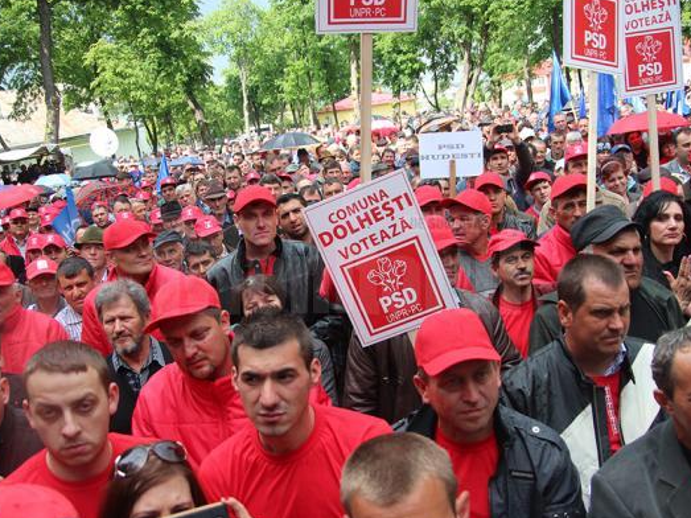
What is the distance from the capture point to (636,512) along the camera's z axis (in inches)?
105

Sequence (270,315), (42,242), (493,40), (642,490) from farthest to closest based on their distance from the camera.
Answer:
1. (493,40)
2. (42,242)
3. (270,315)
4. (642,490)

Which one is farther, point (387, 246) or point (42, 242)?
point (42, 242)

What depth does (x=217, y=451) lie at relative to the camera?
3.08m

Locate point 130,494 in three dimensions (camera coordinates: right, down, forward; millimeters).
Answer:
(-723, 792, 2680)

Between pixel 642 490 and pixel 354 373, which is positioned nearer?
pixel 642 490

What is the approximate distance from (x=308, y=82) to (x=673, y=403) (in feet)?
197

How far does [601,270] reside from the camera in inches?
142

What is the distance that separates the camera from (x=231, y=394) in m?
3.76

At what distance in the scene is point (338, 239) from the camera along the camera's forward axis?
3977mm

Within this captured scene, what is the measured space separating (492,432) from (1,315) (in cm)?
411

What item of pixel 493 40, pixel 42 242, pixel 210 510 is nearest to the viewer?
pixel 210 510

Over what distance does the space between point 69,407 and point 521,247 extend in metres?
2.99

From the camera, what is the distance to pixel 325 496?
287 cm

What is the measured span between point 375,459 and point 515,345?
255 centimetres

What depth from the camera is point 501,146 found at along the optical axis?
11123mm

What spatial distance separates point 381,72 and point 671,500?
5499cm

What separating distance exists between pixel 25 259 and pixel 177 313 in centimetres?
612

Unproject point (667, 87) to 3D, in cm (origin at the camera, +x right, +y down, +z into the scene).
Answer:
(259, -138, 648)

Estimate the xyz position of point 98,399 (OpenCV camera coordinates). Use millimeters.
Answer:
(-974, 555, 3150)

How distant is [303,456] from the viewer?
295 cm

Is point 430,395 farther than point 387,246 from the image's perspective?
No

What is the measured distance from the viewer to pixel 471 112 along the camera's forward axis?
37.2 m
